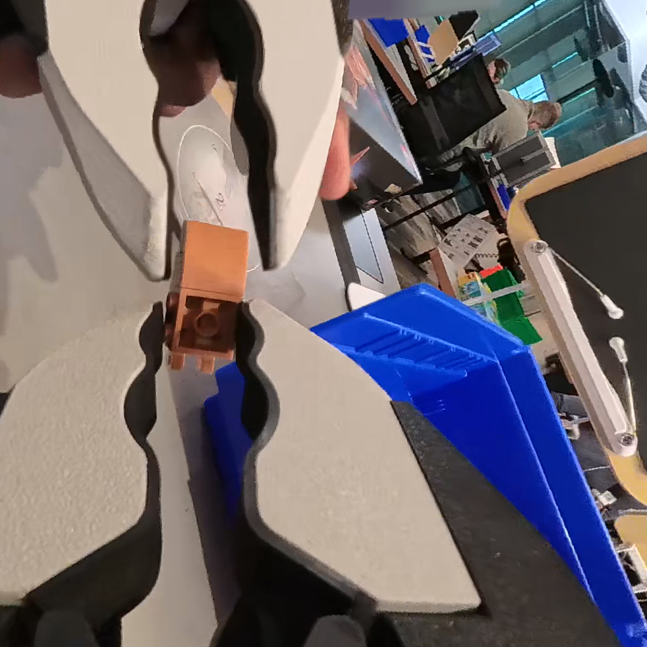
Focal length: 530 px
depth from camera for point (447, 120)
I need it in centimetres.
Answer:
The depth is 391.5 cm.
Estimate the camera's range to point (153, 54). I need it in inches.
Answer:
Around 6.6 in.
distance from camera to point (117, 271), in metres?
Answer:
0.256 m.
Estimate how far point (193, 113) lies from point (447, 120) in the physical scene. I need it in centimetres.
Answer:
Somewhere around 384.2 cm.
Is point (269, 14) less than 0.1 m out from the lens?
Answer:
No
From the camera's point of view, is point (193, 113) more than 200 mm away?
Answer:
Yes
